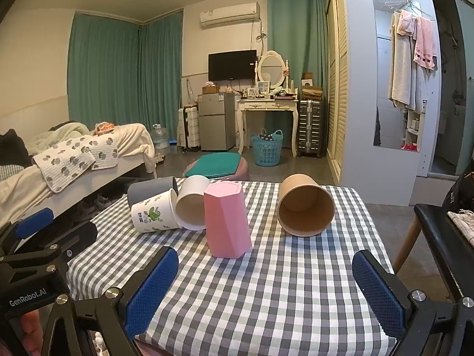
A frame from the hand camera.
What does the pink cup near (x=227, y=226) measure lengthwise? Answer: roughly 0.108 m
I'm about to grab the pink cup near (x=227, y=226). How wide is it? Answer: roughly 0.056 m
